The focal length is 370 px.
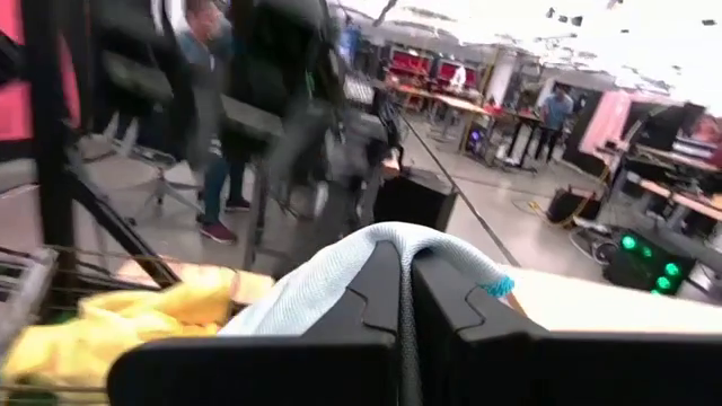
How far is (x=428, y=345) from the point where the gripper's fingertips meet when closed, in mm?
35

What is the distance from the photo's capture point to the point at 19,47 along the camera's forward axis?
1.395 ft

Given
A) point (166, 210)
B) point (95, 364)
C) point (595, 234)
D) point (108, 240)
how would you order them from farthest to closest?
point (595, 234) > point (166, 210) > point (108, 240) > point (95, 364)

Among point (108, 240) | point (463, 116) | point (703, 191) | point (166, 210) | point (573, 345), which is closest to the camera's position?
point (573, 345)

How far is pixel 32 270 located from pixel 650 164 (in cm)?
454.4

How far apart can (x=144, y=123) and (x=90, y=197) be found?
357 millimetres

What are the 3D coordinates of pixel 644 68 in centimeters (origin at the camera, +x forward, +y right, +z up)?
(490.5, 388.1, 180.4)

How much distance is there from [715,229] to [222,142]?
431.4 cm

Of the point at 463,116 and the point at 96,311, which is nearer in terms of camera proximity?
the point at 96,311

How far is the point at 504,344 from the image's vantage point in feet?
0.14

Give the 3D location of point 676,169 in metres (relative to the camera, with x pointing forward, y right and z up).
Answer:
(3.500, 3.074, 0.305)

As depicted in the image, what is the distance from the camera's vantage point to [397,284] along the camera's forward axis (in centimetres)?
7.7

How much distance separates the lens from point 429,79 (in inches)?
228.49

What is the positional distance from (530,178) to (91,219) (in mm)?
6169

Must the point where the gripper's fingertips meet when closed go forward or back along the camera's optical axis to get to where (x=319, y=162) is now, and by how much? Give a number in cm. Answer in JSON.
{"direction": "forward", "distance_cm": 15.2}

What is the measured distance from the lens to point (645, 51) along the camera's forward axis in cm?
487.2

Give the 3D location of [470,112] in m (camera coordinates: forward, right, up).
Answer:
(5.851, 1.801, 1.429)

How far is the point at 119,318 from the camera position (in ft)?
1.31

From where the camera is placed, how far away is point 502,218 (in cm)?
425.9

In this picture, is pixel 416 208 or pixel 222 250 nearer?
pixel 222 250

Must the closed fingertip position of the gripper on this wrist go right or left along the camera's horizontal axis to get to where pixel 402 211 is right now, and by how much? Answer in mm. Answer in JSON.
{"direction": "right", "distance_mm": 335}

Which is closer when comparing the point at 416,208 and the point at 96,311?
the point at 96,311

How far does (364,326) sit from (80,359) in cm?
43.0

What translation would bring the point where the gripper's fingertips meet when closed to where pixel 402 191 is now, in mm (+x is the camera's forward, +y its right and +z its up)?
(2796, 334, 99)

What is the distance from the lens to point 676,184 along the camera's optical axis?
11.005 ft

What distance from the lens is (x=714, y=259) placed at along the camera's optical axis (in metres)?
2.94

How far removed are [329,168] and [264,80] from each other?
7.5 cm
